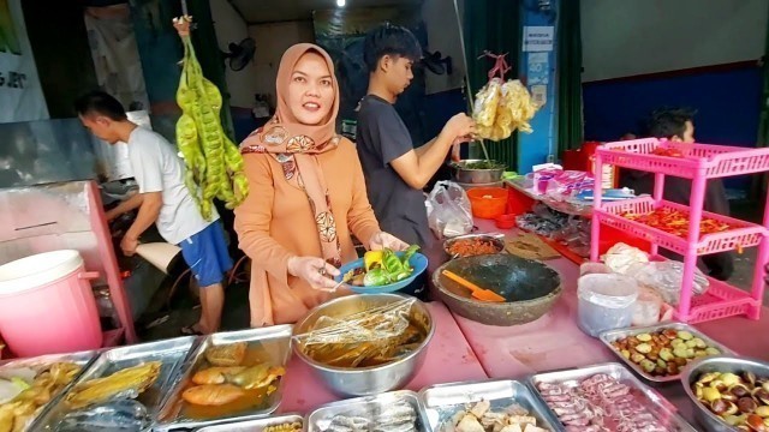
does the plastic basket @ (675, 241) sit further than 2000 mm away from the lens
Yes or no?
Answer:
no
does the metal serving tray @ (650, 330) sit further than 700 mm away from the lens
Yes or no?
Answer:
yes
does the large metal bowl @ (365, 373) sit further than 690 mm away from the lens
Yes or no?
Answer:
yes
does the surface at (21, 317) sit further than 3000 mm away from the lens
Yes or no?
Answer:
no
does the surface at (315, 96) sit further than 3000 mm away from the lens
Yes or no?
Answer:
no
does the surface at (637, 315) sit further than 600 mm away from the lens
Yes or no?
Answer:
yes
